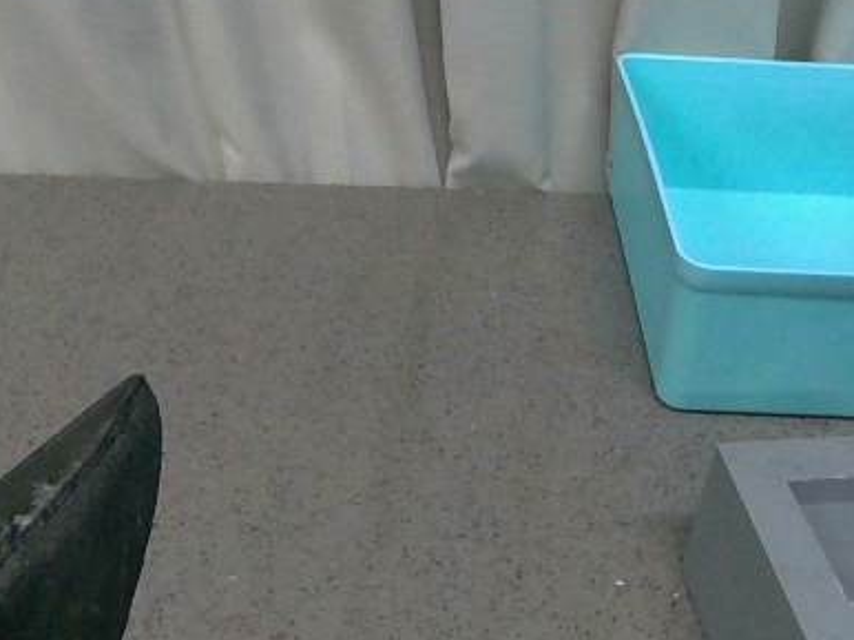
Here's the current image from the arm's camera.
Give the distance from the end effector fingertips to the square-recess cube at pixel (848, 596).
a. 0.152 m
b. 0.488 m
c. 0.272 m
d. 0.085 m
c. 0.272 m
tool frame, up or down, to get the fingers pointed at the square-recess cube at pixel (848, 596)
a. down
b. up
a. down
